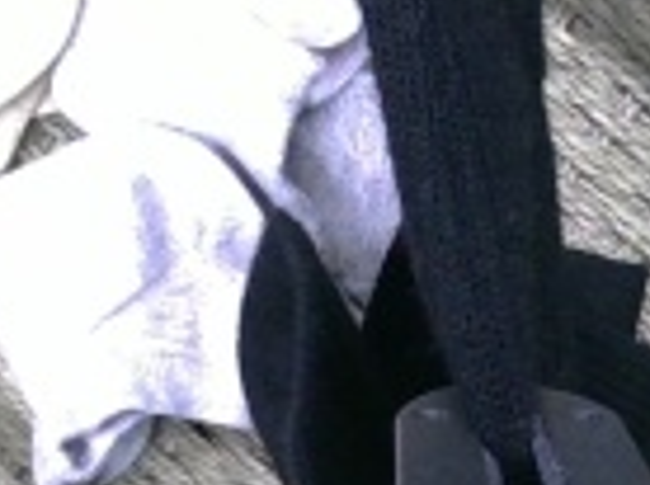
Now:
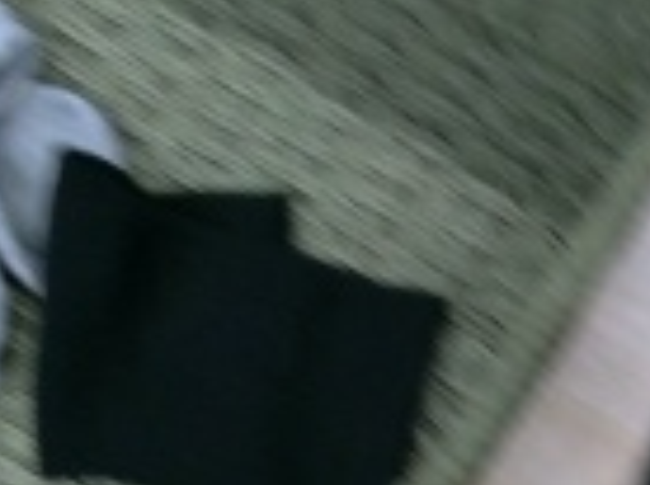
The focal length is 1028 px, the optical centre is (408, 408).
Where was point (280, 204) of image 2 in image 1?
[640, 281]
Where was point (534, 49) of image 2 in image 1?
out of view
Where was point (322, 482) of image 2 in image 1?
out of view
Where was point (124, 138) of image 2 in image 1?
hidden
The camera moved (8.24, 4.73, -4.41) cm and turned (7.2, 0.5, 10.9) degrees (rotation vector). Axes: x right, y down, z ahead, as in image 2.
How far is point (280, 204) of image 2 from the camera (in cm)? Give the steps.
In image 1: (640, 281)
Lens distortion: small
Corrected for the turn = (640, 281) rotated by (-7.2, -0.5, -10.9) degrees = (613, 370)
Shift in x = 613 - 280 = 333 px
Pixels from centre = 613 - 408 = 205 px
Depth = (focal length · move right - pixels from centre · move ahead) / shift = (1028 · 8.24 - 205 · (-4.41)) / 333 = (8470.72 - (-904.05)) / 333 = 9374.77 / 333 = 28.2 cm
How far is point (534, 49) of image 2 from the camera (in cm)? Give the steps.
In image 1: out of view, so can't triangulate
Estimated depth ≈ 29.1 cm
